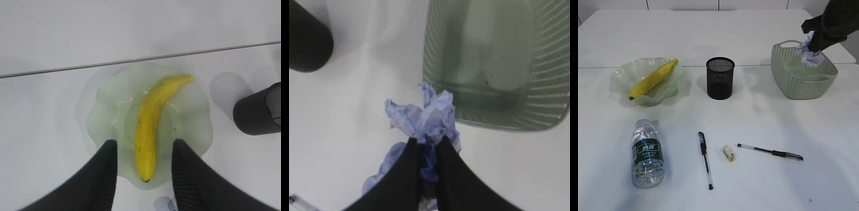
1. Which sits further from the lens, the pen holder at (305, 42) or the surface at (498, 10)? Return JSON.
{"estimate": "surface at (498, 10)"}
2. Which sits further from the lens, the surface at (327, 184) or the sage-green basket at (550, 63)? Return JSON.
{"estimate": "surface at (327, 184)"}
3. Give me the depth of the surface at (304, 59). (in m) Return JSON.
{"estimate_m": 0.288}
4. From this vantage point, how far off is the surface at (317, 7), in m? Return JSON.
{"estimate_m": 0.330}
5. Could you work out the distance between the sage-green basket at (550, 63) and the surface at (498, 10), in m? Return JSON.
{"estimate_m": 0.108}
6. The surface at (527, 86): less than 0.2 metres from camera? Return JSON.
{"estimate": false}
7. What is the Euclidean distance between the pen holder at (305, 42) and the surface at (527, 86), in m? Return JSON.
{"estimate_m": 0.288}
